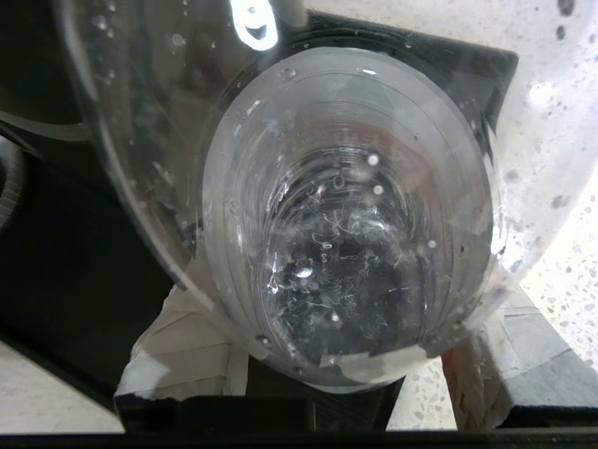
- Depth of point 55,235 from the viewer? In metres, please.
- 0.241 m.
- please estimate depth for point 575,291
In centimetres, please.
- 17.7 cm.
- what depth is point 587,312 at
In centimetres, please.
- 17.4 cm.
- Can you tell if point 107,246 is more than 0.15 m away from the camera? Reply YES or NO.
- YES.
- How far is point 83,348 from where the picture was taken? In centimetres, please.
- 21.8 cm.
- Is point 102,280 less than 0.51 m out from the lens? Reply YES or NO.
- YES.
